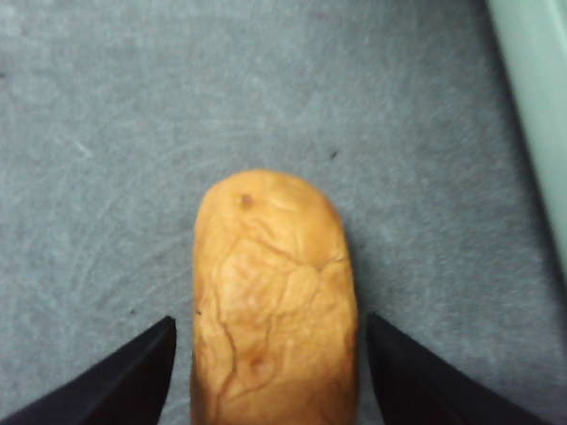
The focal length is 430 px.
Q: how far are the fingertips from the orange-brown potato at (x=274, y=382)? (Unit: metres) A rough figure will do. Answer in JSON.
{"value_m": 0.02}

